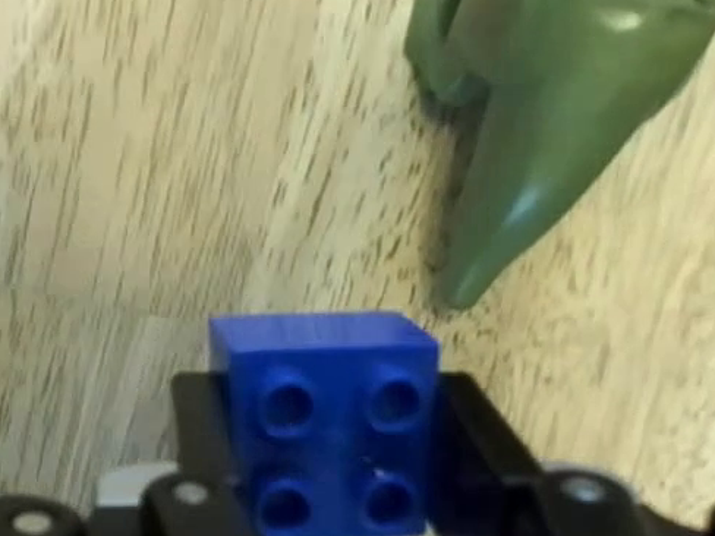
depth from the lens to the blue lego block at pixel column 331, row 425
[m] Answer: 0.162m
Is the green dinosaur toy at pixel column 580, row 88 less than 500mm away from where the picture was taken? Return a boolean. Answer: true
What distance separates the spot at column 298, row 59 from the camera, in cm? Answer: 25.2cm
